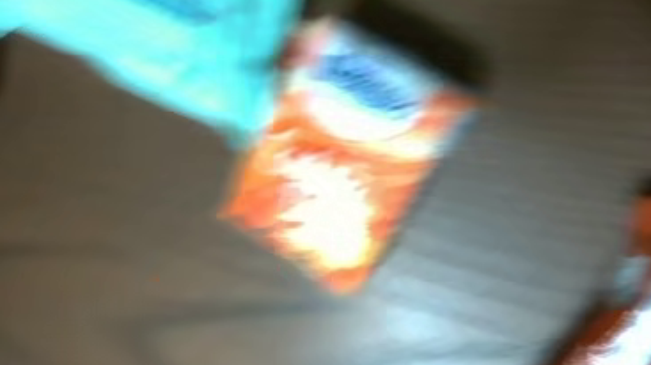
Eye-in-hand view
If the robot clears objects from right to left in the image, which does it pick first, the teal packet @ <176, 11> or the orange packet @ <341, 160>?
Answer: the orange packet
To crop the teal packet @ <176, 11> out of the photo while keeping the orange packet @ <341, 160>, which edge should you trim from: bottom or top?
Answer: top
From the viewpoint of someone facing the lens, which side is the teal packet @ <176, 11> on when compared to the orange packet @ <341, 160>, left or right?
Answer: right
